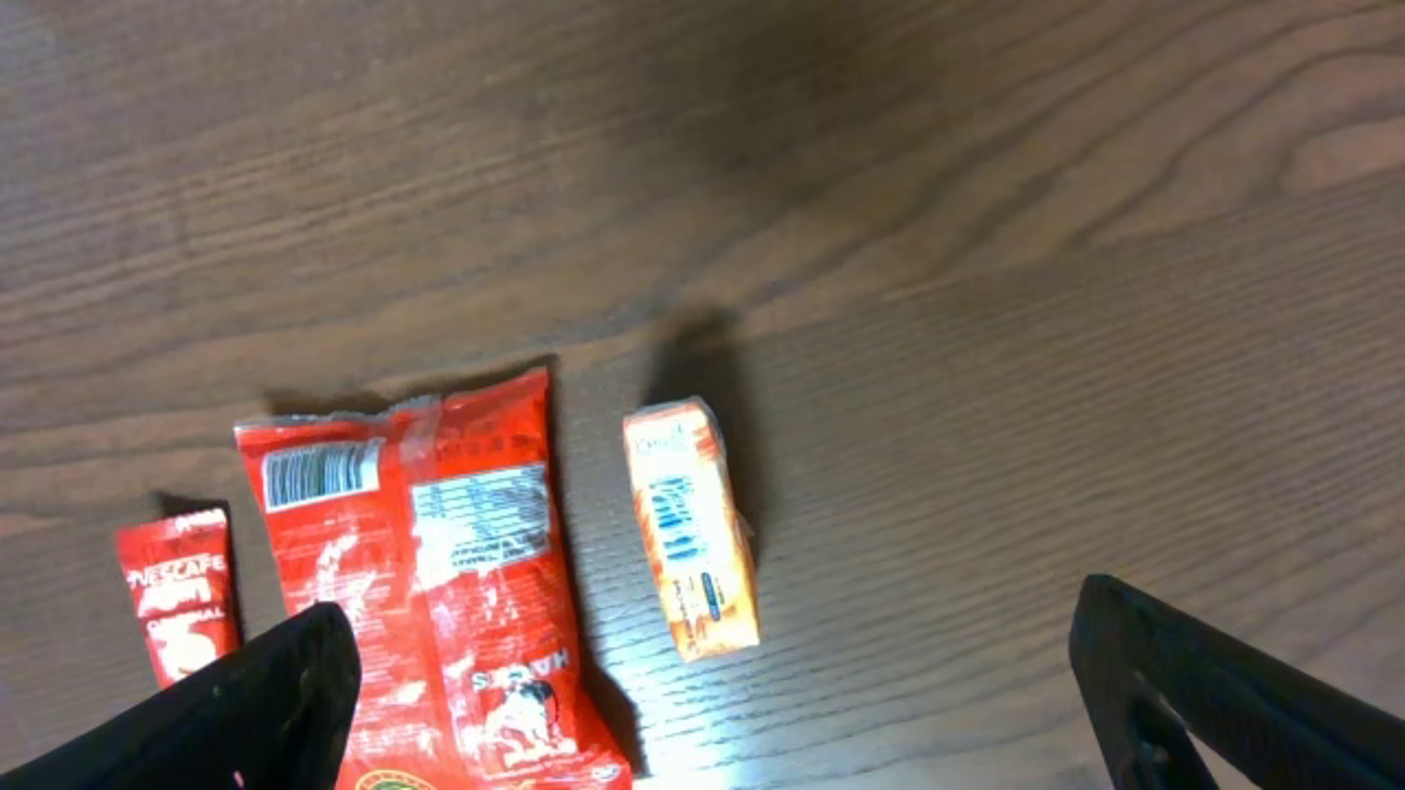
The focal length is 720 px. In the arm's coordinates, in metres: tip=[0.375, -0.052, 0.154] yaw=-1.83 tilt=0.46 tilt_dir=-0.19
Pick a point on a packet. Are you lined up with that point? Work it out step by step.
Packet: pixel (686, 512)
Going straight down, the gripper lands at: (711, 523)
Offset right in the picture: about -0.007 m
Offset up in the picture: about 0.003 m
Picture right, in the arm's axes = (cos(yaw), sin(yaw)) = (cos(-1.83), sin(-1.83)) = (-0.256, -0.967)
Picture up, in the arm's axes = (-sin(yaw), cos(yaw)) = (0.967, -0.256)
Move = offset right * picture right + offset up * picture up = -0.007 * (-0.256, -0.967) + 0.003 * (0.967, -0.256) = (0.005, 0.006) m
Target = tip + move = (0.375, -0.052) + (0.005, 0.006) = (0.380, -0.046) m
Length of the move = sqrt(0.005^2 + 0.006^2) = 0.008 m
Lined up (within 0.02 m)? 0.008 < 0.02, so yes
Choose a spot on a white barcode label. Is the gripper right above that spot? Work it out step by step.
White barcode label: pixel (315, 472)
Going straight down, the gripper lands at: (711, 523)
Offset right in the picture: about -0.131 m
Offset up in the picture: about 0.012 m
Picture right, in the arm's axes = (cos(yaw), sin(yaw)) = (cos(-1.83), sin(-1.83)) = (-0.256, -0.967)
Picture up, in the arm's axes = (-sin(yaw), cos(yaw)) = (0.967, -0.256)
Move = offset right * picture right + offset up * picture up = -0.131 * (-0.256, -0.967) + 0.012 * (0.967, -0.256) = (0.045, 0.124) m
Target = tip + move = (0.375, -0.052) + (0.045, 0.124) = (0.420, 0.072) m
Length of the move = sqrt(0.045^2 + 0.124^2) = 0.132 m
Lined up (within 0.02 m)? 0.132 >= 0.02, so no
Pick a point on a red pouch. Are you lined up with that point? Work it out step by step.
Red pouch: pixel (172, 549)
Going straight down, the gripper lands at: (711, 523)
Offset right in the picture: about -0.198 m
Offset up in the picture: about -0.018 m
Picture right, in the arm's axes = (cos(yaw), sin(yaw)) = (cos(-1.83), sin(-1.83)) = (-0.256, -0.967)
Picture up, in the arm's axes = (-sin(yaw), cos(yaw)) = (0.967, -0.256)
Move = offset right * picture right + offset up * picture up = -0.198 * (-0.256, -0.967) + (-0.018) * (0.967, -0.256) = (0.033, 0.196) m
Target = tip + move = (0.375, -0.052) + (0.033, 0.196) = (0.408, 0.144) m
Length of the move = sqrt(0.033^2 + 0.196^2) = 0.199 m
Lined up (within 0.02 m)? 0.199 >= 0.02, so no
